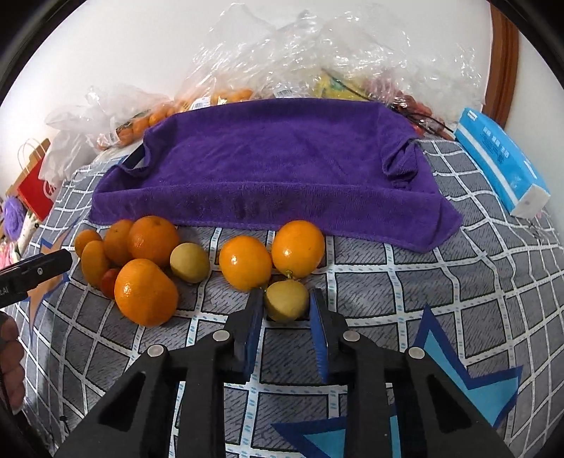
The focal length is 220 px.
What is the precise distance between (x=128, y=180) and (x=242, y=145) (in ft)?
0.482

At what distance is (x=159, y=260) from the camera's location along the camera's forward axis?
5.15 inches

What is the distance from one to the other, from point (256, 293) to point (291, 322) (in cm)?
2.8

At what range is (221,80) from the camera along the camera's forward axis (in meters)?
0.305

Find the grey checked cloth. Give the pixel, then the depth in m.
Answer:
(440, 282), 0.112 m

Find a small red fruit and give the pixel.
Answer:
(110, 278)

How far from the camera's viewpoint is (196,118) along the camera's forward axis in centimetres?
27.8

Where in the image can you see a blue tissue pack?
(500, 162)

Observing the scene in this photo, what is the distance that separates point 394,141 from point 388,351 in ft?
0.649

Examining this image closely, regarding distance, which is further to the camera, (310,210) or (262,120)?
(262,120)

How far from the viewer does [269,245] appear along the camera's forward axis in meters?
0.154

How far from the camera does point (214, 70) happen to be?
29.2cm

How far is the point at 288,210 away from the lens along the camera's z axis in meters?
0.146

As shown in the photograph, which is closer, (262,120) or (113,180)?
(113,180)

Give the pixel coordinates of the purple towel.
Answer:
(282,165)

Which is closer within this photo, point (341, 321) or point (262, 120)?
point (341, 321)

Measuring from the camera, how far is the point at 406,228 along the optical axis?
133 mm

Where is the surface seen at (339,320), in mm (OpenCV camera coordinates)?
(24, 36, 90)

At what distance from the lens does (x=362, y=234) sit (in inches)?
5.72

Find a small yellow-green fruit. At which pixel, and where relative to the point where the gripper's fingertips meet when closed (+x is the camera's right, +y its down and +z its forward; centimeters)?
(286, 303), offset (-0.1, -0.3, -1.8)

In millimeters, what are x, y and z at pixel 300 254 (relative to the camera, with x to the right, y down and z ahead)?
(8, 8, 122)

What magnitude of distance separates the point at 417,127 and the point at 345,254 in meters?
0.254
